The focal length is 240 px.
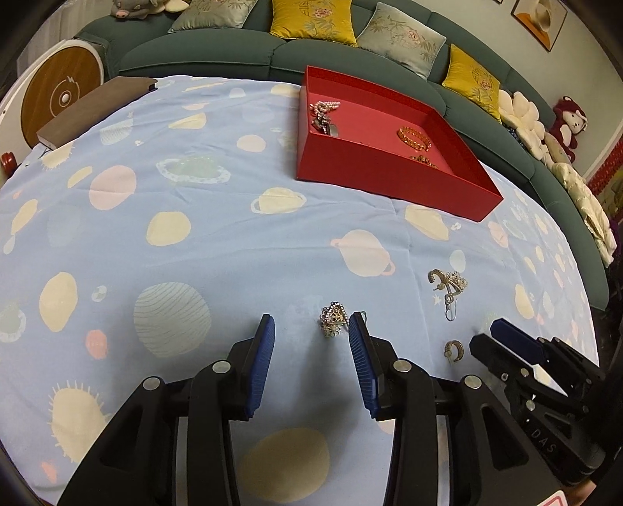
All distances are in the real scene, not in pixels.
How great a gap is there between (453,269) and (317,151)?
0.528 feet

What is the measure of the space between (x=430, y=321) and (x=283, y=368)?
0.373 feet

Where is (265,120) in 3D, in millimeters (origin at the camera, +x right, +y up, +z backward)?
(-56, 167, -247)

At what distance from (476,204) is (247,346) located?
10.72 inches

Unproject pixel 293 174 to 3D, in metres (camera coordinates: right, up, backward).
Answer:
(-0.018, 0.079, -0.208)

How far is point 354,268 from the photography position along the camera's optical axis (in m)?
0.172

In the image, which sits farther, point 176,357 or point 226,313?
point 226,313

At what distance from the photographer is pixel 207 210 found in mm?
165

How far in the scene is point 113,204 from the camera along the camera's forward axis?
144mm

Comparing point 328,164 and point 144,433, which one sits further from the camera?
point 328,164

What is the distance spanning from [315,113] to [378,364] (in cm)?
30.0

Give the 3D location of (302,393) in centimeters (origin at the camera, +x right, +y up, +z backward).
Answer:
(-0.6, -7.3, -12.0)

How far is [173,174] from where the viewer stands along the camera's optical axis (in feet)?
0.573

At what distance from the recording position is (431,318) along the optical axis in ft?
0.546

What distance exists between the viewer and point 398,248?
0.193 meters

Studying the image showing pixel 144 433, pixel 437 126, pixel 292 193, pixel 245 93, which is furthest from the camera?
pixel 437 126

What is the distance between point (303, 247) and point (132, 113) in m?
0.305

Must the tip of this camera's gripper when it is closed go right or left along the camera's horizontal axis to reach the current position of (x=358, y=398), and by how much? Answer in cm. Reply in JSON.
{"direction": "right", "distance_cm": 2.7}

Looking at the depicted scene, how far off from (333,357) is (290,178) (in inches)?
5.92

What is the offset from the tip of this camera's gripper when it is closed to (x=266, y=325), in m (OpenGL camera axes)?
(-0.022, 0.004, 0.019)

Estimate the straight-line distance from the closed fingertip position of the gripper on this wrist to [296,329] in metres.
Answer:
0.013

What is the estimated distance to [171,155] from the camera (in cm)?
18.5

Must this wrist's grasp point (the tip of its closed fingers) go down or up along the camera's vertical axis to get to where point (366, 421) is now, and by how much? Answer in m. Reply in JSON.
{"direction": "down", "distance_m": 0.060}

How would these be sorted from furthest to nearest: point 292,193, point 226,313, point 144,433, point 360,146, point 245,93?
point 245,93
point 292,193
point 360,146
point 226,313
point 144,433

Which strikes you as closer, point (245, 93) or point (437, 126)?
point (245, 93)

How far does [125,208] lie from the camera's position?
0.480 feet

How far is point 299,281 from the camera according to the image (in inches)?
6.11
